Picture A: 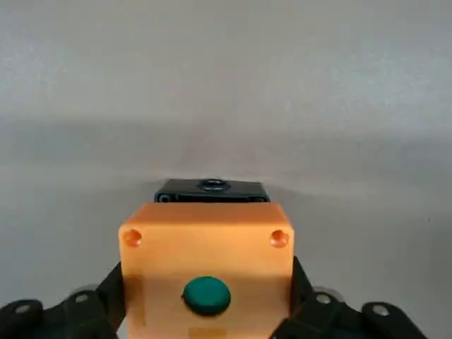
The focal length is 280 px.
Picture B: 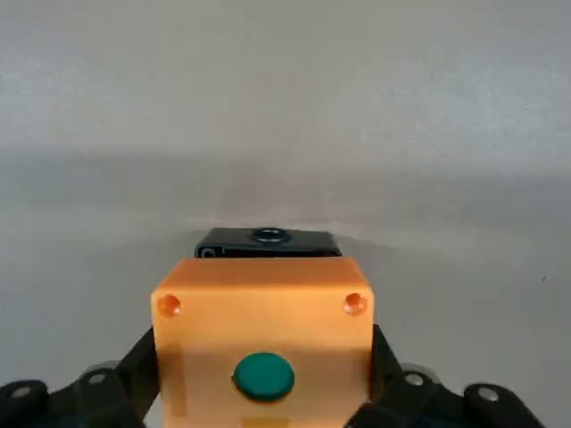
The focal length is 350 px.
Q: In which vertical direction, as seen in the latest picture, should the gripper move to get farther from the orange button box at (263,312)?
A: down
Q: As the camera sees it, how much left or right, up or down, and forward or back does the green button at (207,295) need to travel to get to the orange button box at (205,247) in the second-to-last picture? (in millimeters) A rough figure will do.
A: left by 1 / up by 22 / back by 4
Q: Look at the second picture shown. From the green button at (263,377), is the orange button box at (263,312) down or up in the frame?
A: up
